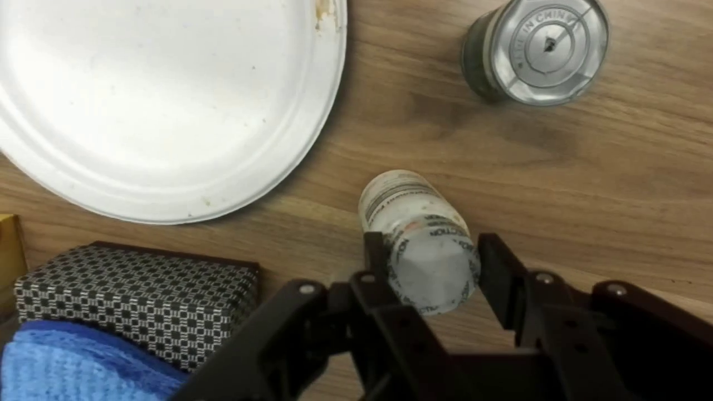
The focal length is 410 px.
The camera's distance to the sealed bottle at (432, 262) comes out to 15.9 cm.
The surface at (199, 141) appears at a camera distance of 24.0 cm.
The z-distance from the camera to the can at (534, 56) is 15.8 cm.
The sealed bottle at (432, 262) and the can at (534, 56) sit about 8.9 cm from each other.
